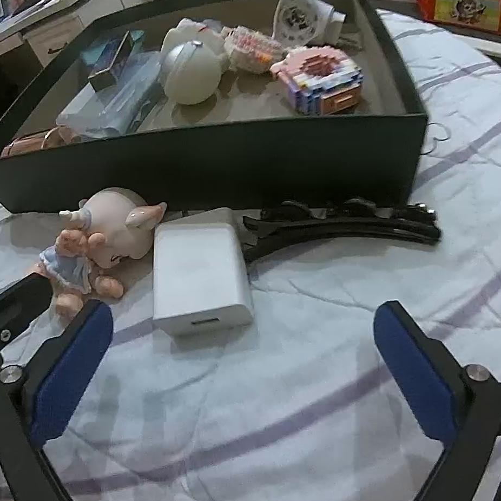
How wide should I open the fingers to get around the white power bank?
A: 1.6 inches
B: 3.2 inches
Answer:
A: 1.6 inches
